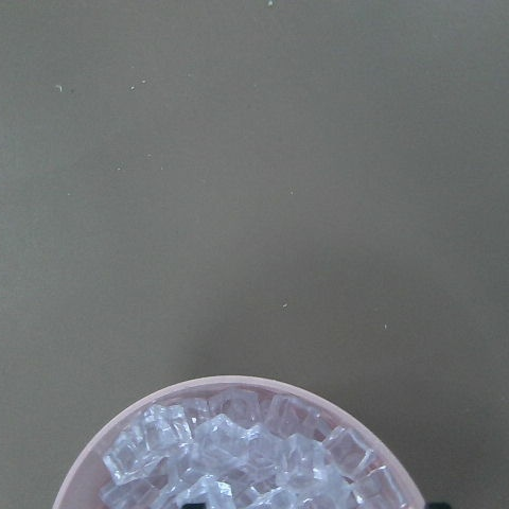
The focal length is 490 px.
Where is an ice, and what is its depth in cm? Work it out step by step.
Location: (239, 403)
Opposite edges: (215, 394), (260, 414)
Size in pixels = sqrt((260 - 215)^2 + (414 - 394)^2) = 49 px
Actual size: about 2.8 cm
Distance from the camera = focal length * actual size / size in pixels = 490 * 2.8 / 49 = 28.0 cm
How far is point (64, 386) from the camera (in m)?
0.358
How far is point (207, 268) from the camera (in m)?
0.354
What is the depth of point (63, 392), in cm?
35.8
